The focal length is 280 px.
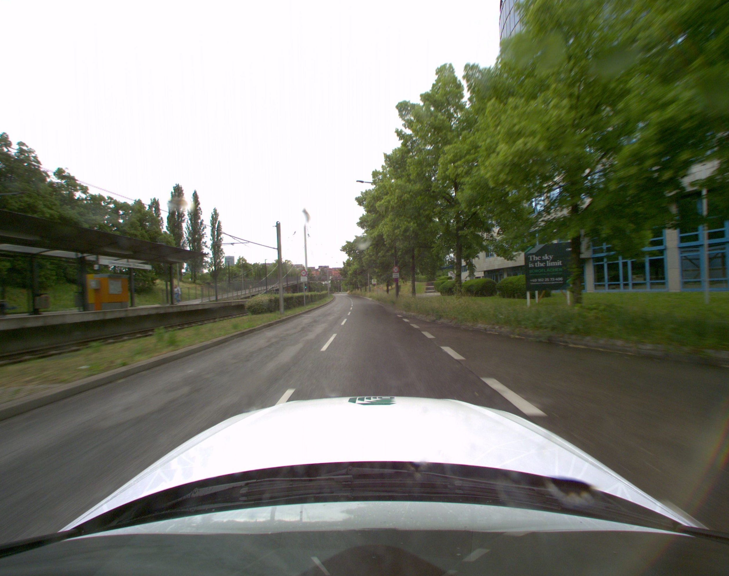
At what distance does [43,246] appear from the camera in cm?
1175

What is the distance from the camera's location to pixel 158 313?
14.8 m

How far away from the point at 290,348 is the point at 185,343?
2.95m

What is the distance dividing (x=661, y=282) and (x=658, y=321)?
73.9 ft

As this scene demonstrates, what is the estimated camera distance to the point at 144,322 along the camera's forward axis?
14.7m

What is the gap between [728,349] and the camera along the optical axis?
576 centimetres

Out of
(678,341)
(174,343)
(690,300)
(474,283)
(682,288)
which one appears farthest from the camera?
(474,283)

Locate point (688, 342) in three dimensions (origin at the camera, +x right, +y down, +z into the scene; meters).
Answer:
(7.14, 1.18, 6.14)

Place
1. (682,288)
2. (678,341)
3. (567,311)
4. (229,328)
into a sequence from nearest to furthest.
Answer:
(678,341)
(567,311)
(229,328)
(682,288)

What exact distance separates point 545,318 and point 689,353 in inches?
112

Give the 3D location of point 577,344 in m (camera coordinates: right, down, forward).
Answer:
(5.92, 1.55, 7.78)

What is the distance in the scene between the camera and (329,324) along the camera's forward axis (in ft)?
45.3

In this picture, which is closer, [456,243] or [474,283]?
[456,243]

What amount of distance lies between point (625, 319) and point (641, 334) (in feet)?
1.56

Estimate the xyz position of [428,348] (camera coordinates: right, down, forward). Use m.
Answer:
(1.77, 1.64, 7.79)

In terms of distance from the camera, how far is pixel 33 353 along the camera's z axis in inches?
340

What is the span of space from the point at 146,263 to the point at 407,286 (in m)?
61.2

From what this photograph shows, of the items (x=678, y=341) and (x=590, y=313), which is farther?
(x=590, y=313)

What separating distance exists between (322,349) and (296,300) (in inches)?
836

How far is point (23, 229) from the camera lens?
33.3 ft

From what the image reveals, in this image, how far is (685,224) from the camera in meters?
7.53

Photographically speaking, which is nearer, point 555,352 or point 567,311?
point 555,352

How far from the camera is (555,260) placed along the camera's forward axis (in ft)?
58.9
